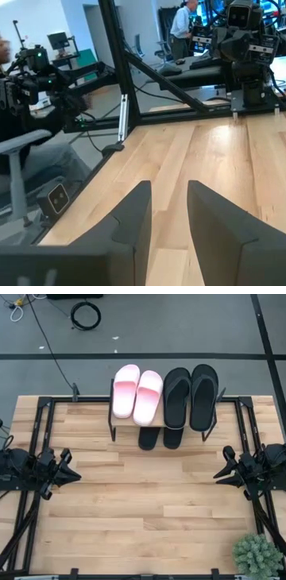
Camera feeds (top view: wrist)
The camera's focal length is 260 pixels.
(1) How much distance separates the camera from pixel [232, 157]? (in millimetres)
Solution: The depth is 526mm.
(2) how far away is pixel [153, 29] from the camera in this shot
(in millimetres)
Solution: The depth is 4593mm.
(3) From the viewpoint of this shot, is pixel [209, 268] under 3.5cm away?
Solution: Nope.
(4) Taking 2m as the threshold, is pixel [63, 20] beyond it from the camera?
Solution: Yep.
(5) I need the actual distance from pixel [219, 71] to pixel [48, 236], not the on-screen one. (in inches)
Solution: ~36.1in
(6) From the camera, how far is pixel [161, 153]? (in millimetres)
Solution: Somewhere near 615mm.
